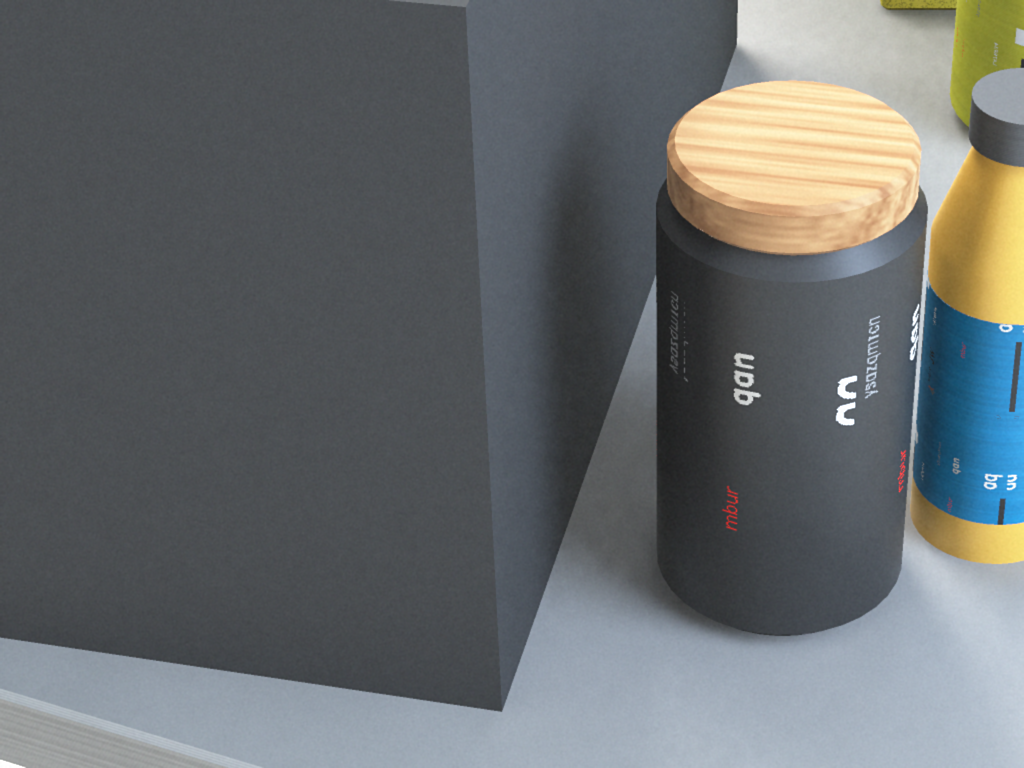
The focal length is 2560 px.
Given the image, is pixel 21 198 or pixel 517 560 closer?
pixel 21 198

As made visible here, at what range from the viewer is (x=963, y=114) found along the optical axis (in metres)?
0.938

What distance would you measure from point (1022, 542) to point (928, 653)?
5.0 centimetres

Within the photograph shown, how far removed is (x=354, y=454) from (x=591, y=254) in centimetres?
12.7

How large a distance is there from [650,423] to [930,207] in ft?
0.521

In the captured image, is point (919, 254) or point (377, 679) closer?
point (919, 254)

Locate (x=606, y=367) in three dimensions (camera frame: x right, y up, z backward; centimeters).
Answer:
(3.0, 0.5, -80.6)

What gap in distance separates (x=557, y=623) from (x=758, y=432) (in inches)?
3.78

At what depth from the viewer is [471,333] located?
2.079ft

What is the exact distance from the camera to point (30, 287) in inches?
25.96

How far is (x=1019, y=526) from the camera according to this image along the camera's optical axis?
74.5cm

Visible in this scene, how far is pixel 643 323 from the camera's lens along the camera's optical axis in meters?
0.856

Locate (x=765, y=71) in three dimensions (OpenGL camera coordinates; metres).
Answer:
(0.097, 0.120, -0.986)

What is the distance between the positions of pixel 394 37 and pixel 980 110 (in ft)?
0.581

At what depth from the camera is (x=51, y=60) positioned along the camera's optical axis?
61.5 cm

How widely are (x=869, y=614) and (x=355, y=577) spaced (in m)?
0.152

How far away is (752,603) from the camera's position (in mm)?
718

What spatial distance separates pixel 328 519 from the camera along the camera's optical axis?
68.3 centimetres

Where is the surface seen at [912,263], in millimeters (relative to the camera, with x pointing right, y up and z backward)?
(104, 31, -666)

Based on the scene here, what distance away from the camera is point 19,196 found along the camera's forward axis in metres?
0.642
